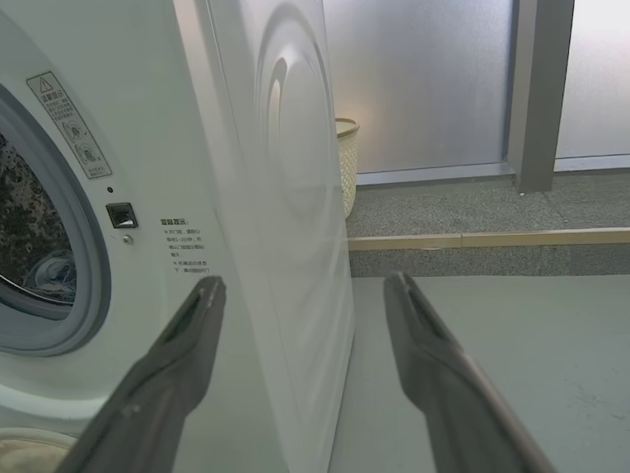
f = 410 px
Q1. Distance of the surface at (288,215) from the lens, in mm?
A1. 431 mm

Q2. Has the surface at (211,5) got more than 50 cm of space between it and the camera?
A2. no

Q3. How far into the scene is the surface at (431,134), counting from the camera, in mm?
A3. 1176 mm

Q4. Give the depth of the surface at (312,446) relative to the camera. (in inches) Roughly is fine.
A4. 21 in

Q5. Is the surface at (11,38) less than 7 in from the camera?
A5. no

